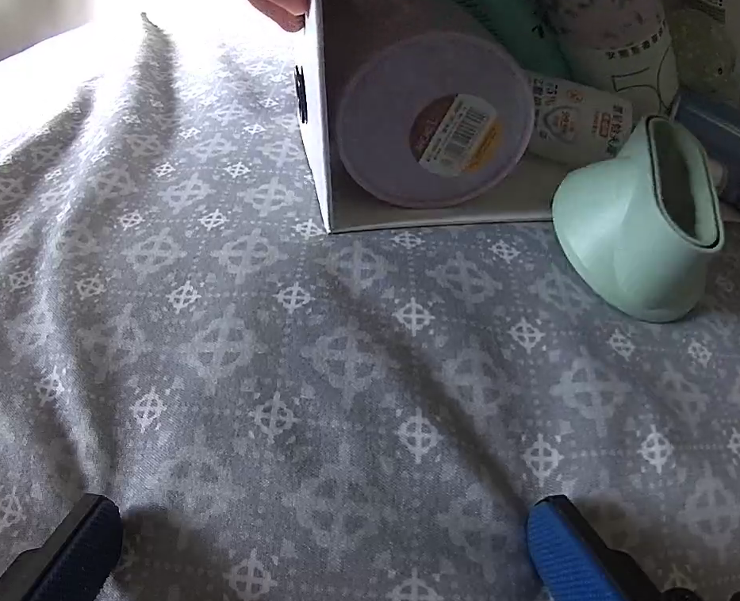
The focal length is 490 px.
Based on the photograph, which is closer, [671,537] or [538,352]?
[671,537]

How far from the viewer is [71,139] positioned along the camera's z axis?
21.8cm

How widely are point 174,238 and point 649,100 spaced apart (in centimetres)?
19.8

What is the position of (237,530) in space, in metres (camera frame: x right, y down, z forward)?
(-0.029, 0.051, 0.099)

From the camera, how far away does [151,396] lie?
12.1 cm

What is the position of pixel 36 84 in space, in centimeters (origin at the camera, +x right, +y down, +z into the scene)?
(-27.1, -19.5, 31.7)

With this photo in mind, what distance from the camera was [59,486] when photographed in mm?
102

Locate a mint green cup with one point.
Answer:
(636, 227)

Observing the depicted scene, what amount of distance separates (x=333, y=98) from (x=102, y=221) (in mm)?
97

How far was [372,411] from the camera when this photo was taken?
12.0cm

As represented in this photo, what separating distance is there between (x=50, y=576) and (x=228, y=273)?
10.5 centimetres

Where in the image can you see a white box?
(318, 93)

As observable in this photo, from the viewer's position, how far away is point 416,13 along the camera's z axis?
0.468ft

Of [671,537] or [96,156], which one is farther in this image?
[96,156]

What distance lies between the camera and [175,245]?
160 millimetres

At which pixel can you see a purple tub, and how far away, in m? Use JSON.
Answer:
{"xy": [432, 121], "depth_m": 0.156}

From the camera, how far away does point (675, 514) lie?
100 millimetres

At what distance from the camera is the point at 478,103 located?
0.507 ft

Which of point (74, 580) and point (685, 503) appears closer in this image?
point (74, 580)

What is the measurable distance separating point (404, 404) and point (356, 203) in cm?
8.4
